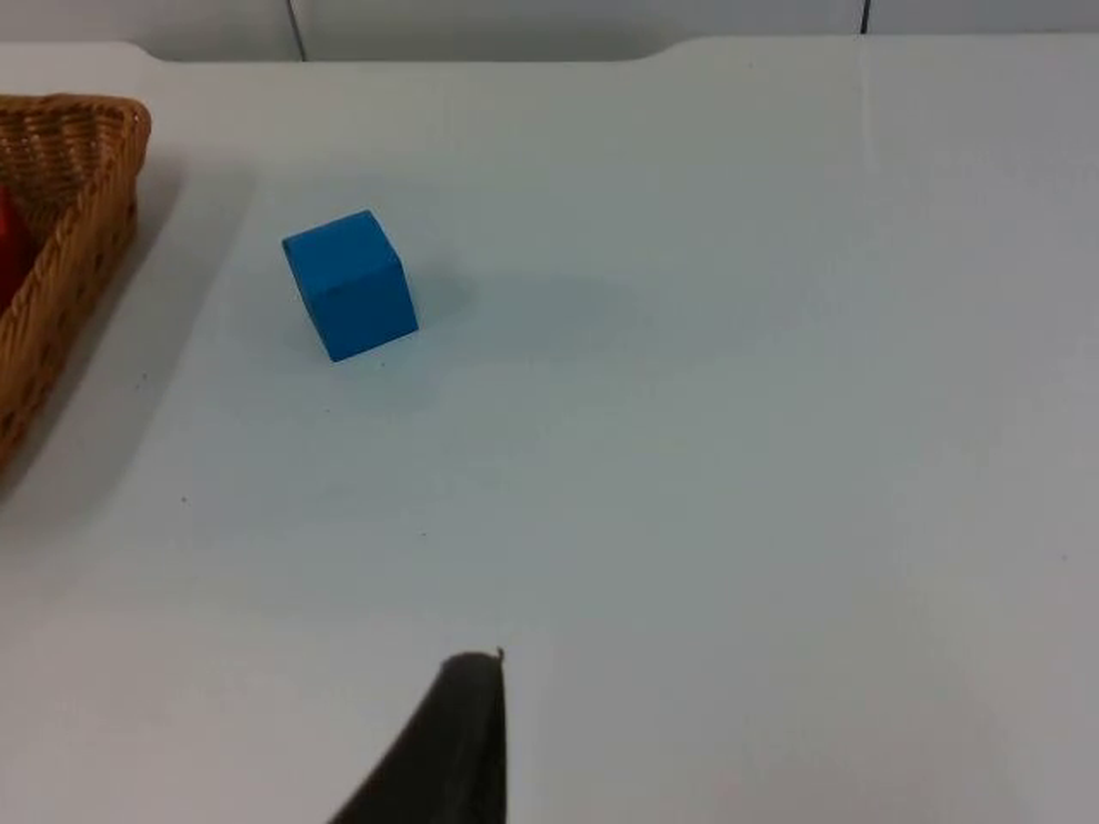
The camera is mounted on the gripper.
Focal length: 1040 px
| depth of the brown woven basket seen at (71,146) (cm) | 63 |
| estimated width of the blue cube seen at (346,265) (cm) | 5 |
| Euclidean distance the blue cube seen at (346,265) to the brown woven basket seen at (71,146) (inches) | 9 |
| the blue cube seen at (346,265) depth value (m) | 0.53 |
